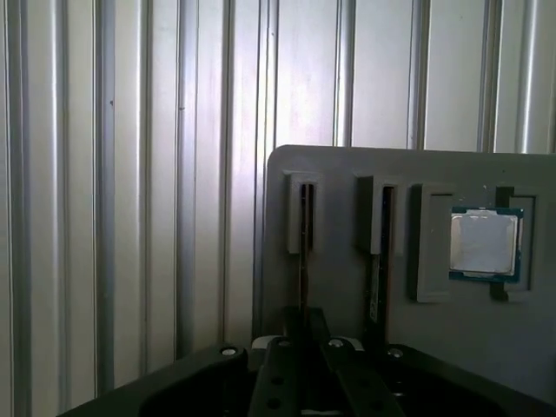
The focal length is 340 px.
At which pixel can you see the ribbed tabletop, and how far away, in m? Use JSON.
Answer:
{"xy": [129, 175], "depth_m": 0.167}

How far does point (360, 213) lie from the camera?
0.163 meters

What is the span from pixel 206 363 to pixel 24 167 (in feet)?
0.447

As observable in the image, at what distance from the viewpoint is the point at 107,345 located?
171 millimetres

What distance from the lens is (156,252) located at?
17.0 centimetres

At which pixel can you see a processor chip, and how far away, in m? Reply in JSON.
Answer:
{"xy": [484, 243], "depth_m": 0.167}

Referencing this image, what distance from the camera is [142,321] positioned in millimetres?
172

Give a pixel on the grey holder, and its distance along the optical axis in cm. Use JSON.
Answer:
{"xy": [347, 169], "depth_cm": 16.6}

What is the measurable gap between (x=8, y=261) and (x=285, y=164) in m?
0.142

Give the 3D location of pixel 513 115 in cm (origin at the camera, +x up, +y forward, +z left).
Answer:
(5.1, 18.0, -12.5)

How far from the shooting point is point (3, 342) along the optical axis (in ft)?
0.546

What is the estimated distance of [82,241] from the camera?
0.167 m

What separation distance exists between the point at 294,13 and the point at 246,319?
0.155m

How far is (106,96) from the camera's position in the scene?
16.5 centimetres

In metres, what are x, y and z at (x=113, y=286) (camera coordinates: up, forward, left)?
(-0.037, 0.169, 0.082)

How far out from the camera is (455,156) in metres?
0.172

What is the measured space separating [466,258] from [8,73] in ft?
0.782

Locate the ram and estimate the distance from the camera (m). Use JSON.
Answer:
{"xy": [301, 256], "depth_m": 0.159}
